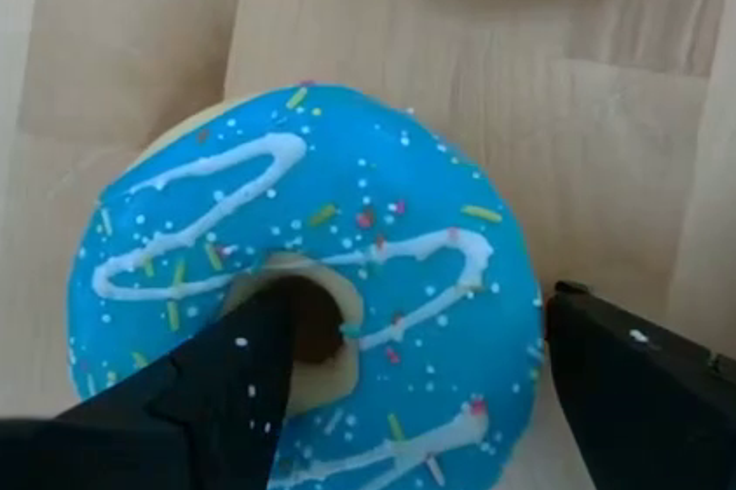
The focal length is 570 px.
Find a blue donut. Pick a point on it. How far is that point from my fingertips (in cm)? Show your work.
Where the fingertips would meet: pixel (420, 305), depth ≈ 10.9 cm
Blue donut: pixel (381, 224), depth ≈ 8.5 cm
Ahead = object depth - fingertip depth = 8.5 - 10.9 = -2.4 cm
Right of the fingertips ≈ -0.8 cm
Down from the fingertips ≈ -1.6 cm
Straight-line distance = √(ahead² + right² + down²) = √((-2.4)² + (-0.8)² + (-1.6)²) = 3.0 cm
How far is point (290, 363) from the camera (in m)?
0.10
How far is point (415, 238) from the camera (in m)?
0.08
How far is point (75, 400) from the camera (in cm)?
12.3
